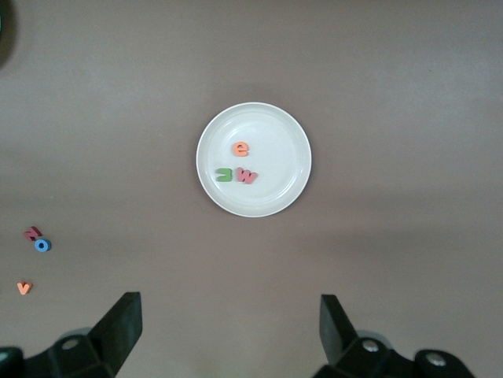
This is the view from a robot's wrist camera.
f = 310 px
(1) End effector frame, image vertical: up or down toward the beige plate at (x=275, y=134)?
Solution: up
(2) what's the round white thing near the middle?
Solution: It's a plate.
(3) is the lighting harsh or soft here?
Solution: The lighting is soft and fairly even, with only faint shadows on the surface.
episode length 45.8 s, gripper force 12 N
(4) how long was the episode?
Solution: The episode was 45.8 s long.
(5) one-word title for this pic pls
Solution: Letters
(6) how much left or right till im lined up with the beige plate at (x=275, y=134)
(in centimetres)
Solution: 5 cm right
